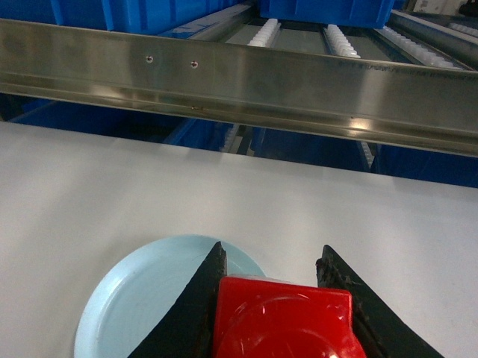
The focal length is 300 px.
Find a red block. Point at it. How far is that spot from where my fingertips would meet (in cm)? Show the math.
Where the fingertips would meet: pixel (271, 252), depth: about 10.1 cm
Red block: pixel (287, 321), depth: about 6.4 cm
Forward = object depth - fingertip depth = 6.4 - 10.1 = -3.7 cm
Right of the fingertips: about 0.0 cm
Down from the fingertips: about 0.7 cm
Straight-line distance = sqrt(forward^2 + right^2 + down^2) = sqrt((-3.7)^2 + 0.0^2 + 0.7^2) = 3.8 cm
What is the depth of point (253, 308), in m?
0.068
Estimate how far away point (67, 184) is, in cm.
41.5
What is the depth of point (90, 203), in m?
0.393
